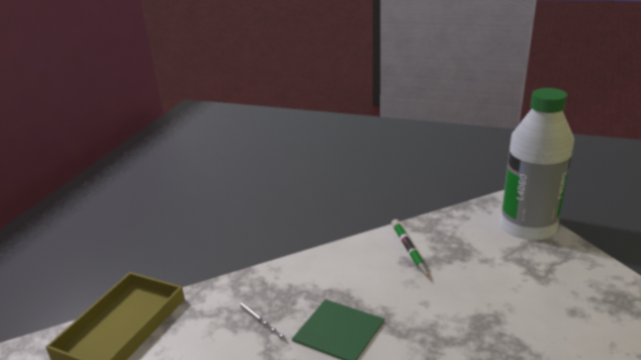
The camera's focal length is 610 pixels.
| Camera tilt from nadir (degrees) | 62 deg |
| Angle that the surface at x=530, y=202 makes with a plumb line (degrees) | 0 deg |
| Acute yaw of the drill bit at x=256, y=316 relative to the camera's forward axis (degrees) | 40 deg |
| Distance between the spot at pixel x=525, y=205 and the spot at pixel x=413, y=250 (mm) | 120 millimeters |
